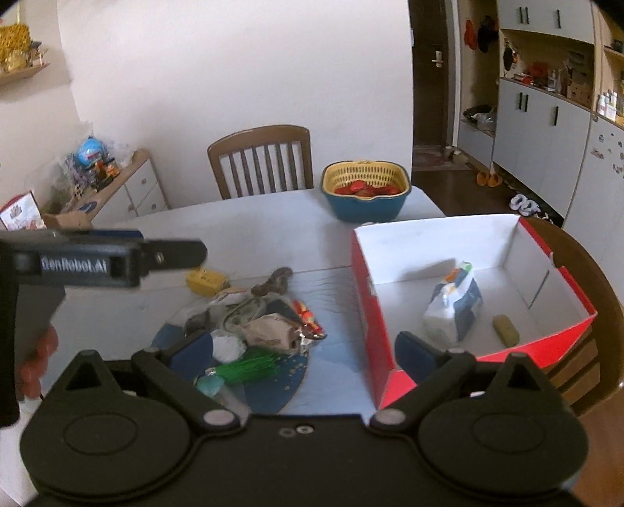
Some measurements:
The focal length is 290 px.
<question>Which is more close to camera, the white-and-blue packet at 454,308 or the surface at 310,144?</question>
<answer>the white-and-blue packet at 454,308</answer>
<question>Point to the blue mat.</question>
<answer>289,382</answer>
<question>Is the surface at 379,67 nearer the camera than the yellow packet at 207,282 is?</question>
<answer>no</answer>
